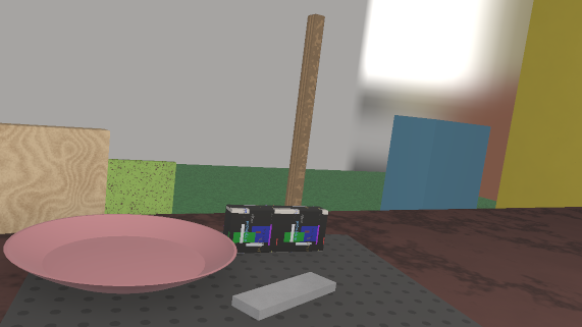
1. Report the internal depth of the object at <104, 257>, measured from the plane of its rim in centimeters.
1.6
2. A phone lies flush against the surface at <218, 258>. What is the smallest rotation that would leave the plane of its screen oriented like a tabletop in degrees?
32
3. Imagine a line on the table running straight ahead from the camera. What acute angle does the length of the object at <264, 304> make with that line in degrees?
40
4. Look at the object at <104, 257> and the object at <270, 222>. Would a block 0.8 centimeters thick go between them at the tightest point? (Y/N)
N
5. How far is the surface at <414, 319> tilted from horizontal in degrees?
0
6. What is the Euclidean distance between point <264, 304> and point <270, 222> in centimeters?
14.7
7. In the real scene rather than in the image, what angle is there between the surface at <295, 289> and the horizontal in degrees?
0
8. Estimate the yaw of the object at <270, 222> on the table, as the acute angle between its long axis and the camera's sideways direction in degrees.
25
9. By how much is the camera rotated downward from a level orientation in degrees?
7
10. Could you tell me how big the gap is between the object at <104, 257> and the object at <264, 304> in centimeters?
2.5
